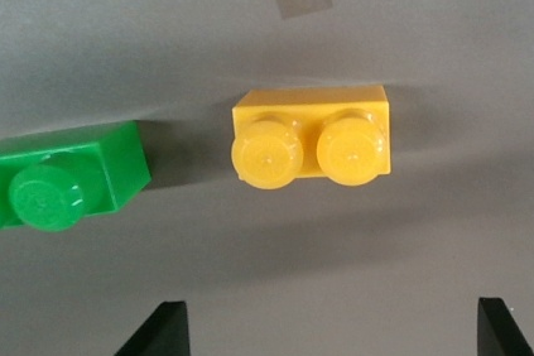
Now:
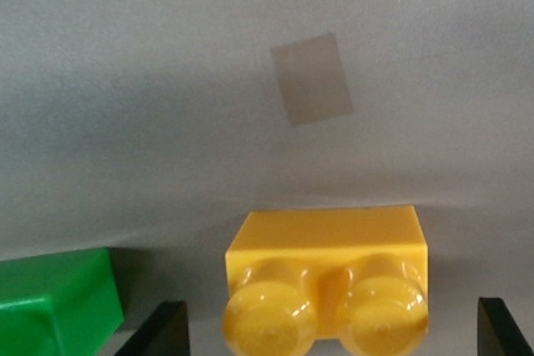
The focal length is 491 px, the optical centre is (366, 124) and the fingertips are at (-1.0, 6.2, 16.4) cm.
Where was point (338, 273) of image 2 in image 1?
[320, 125]
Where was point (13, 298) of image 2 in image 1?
[70, 144]
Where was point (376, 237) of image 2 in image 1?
[349, 98]
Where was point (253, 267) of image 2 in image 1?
[253, 117]
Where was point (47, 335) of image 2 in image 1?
[99, 171]
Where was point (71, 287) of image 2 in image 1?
[112, 140]
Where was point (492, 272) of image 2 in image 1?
[449, 141]
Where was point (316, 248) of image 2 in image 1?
[302, 105]
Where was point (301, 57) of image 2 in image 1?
out of view
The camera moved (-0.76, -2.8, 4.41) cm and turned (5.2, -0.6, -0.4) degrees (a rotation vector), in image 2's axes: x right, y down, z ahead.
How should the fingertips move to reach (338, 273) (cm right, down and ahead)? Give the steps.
Match in image 1: (320, 125)
Lens distortion: small
Corrected for the turn = (320, 125) rotated by (-5.2, 0.6, 0.4) degrees = (325, 169)
Parallax in y = 169 - 273 = -104 px
Pixels from centre = 169 - 124 = 45 px
Depth = (focal length * move down - pixels from centre * move ahead) / parallax = (491 * (-2.8) - 45 * 4.41) / (-104) = (-1374.8 - 198.45) / (-104) = -1573.25 / (-104) = 15.1 cm
Right of the camera = (x - centre x) * depth / focal length = (338 - 366) * 15.1 / 491 = -0.9 cm
Down from the camera = (y - centre y) * depth / focal length = (273 - 124) * 15.1 / 491 = 4.6 cm
From the fingertips = (right, down, depth) - fingertips = (-0.9, 4.6, 15.1) - (-1.0, 6.2, 16.4) = (0.1, -1.6, -1.3) cm
Between the fingers? maybe
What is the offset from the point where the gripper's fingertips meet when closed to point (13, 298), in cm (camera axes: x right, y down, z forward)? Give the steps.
Match in image 1: (70, 144)
Lens distortion: small
Corrected for the turn = (70, 144) rotated by (-5.2, 0.6, 0.4) degrees = (74, 187)
Parallax in y = 187 - 298 = -111 px
Pixels from centre = 187 - 124 = 63 px
Depth = (focal length * move down - pixels from centre * move ahead) / parallax = (491 * (-2.8) - 63 * 4.41) / (-111) = (-1374.8 - 277.83) / (-111) = -1652.63 / (-111) = 14.9 cm
Right of the camera = (x - centre x) * depth / focal length = (13 - 366) * 14.9 / 491 = -10.7 cm
Down from the camera = (y - centre y) * depth / focal length = (298 - 124) * 14.9 / 491 = 5.3 cm
From the fingertips = (right, down, depth) - fingertips = (-10.7, 5.3, 14.9) - (-1.0, 6.2, 16.4) = (-9.7, -0.9, -1.5) cm
Between the fingers? no
